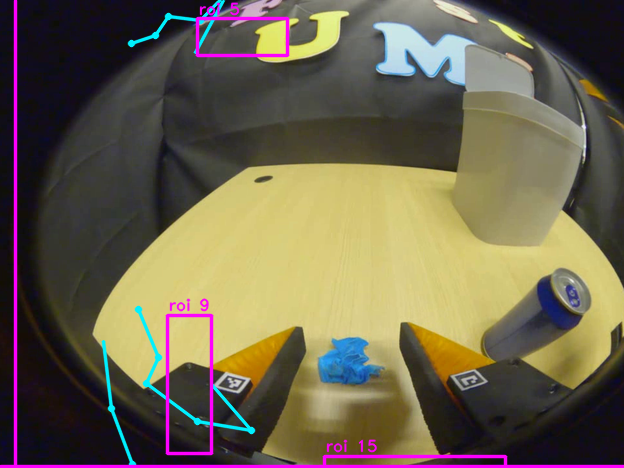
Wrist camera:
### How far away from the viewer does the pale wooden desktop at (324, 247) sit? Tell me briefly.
31.7 cm, roughly.

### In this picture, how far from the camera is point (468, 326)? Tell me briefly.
Somewhere near 16.4 cm.

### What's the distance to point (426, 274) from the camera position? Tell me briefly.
Maybe 24.3 cm.

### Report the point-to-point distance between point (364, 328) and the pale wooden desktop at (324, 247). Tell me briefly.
Roughly 15.7 cm.

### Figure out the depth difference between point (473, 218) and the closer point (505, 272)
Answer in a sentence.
The gap is 8.4 cm.

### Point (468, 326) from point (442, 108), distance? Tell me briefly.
Close to 68.8 cm.

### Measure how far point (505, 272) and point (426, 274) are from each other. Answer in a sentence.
That's roughly 14.7 cm.

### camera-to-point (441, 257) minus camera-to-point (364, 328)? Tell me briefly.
by 7.1 cm

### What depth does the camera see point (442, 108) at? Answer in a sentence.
That's 45.0 cm.

